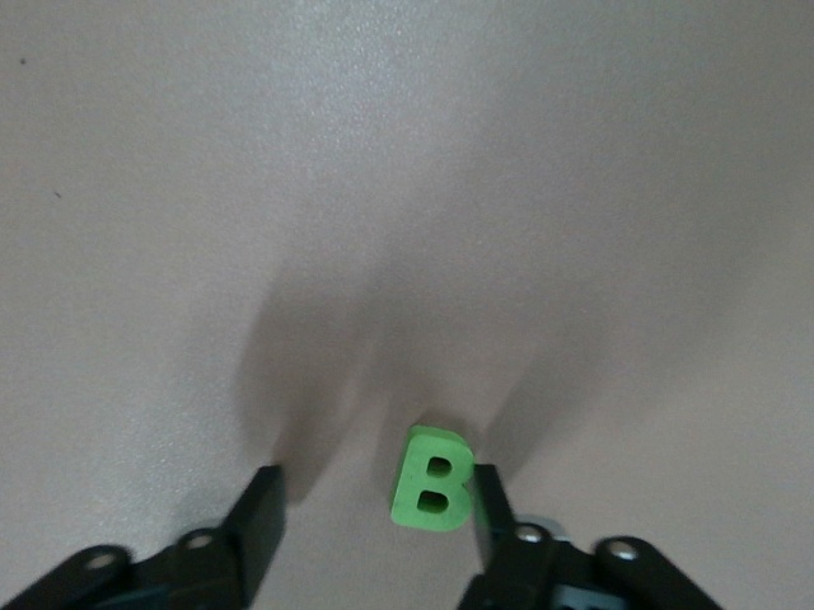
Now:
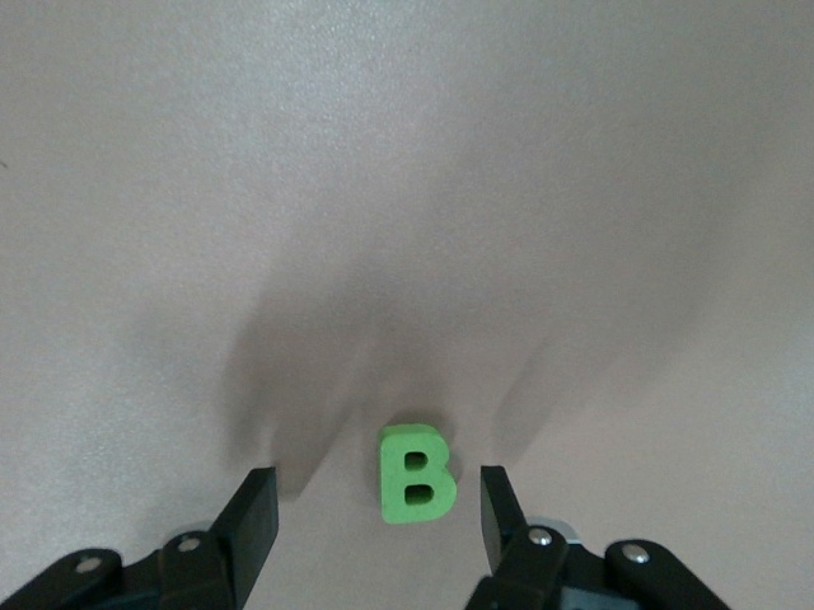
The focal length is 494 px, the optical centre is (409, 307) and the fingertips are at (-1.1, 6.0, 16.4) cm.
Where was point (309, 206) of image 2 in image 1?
[347, 210]
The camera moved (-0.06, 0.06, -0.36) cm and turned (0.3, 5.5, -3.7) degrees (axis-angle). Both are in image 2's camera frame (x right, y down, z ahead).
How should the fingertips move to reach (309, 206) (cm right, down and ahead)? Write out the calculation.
Match in image 1: (347, 210)
Lens distortion: small
Corrected for the turn = (347, 210) rotated by (-0.3, -5.5, 3.7) degrees = (305, 206)
Disparity in x = 305 − 309 = -4 px, too small to triangulate
Depth by eye ≈ 14.8 cm
Right of the camera = (x − centre x) × depth ÷ focal length = (309 − 409) × 14.8 ÷ 494 = -3.0 cm
Down from the camera = (y − centre y) × depth ÷ focal length = (206 − 307) × 14.8 ÷ 494 = -3.0 cm
Offset = (right, down, depth) − fingertips = (-3.0, -3.0, 14.8) − (-1.1, 6.0, 16.4) = (-1.9, -9.0, -1.6) cm
Between the fingers? no
